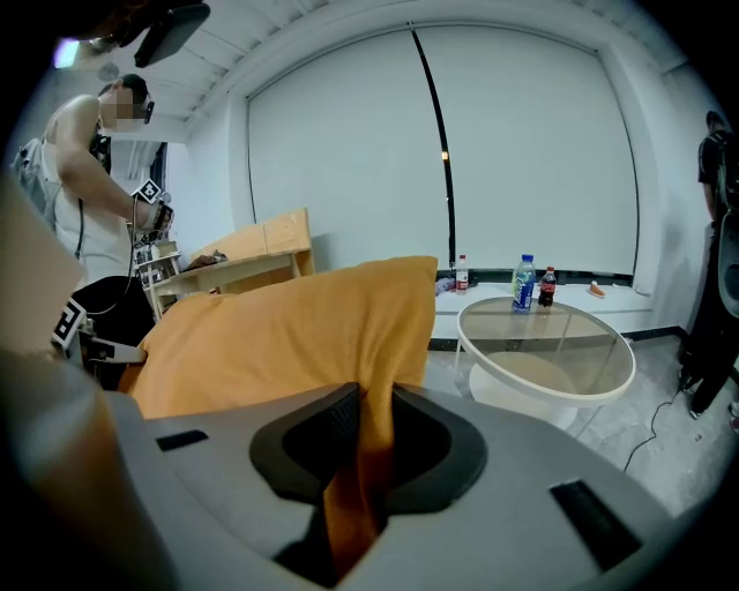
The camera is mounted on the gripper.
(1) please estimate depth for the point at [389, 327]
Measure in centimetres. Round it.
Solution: The distance between the lens and the point at [389, 327] is 11 centimetres.
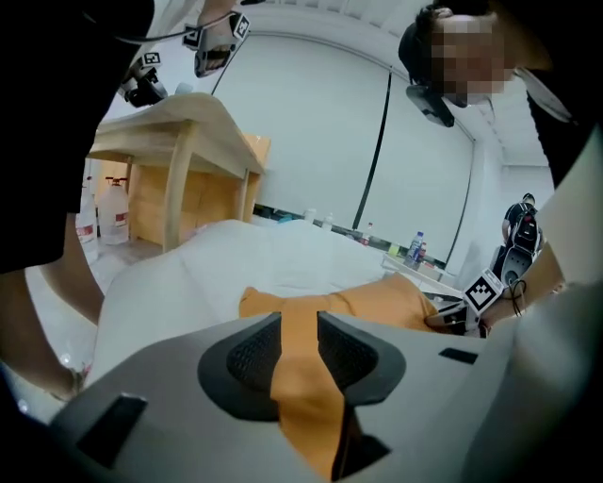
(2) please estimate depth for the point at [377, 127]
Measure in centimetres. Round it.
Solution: The distance between the lens and the point at [377, 127] is 105 centimetres.
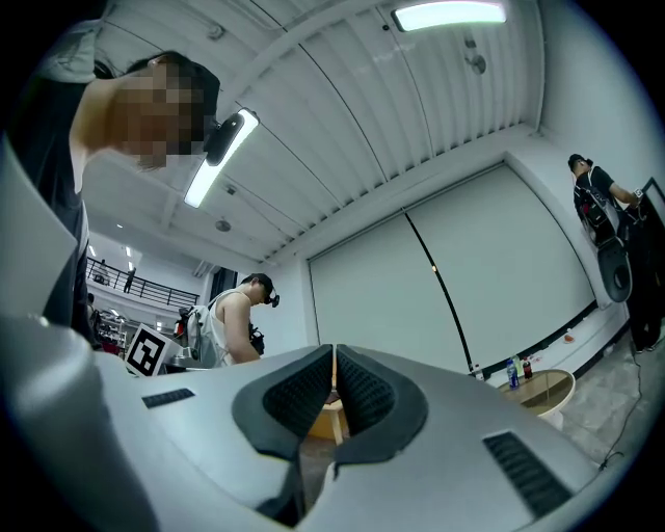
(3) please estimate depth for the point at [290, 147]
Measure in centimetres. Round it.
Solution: The distance between the lens and the point at [290, 147] is 139 centimetres.
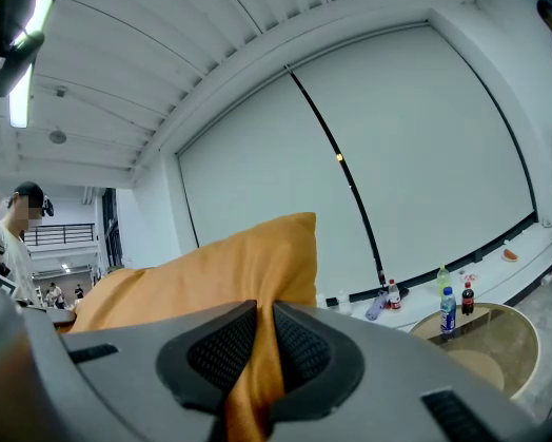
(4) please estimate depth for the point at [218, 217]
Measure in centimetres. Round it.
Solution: The distance between the lens and the point at [218, 217] is 160 centimetres.
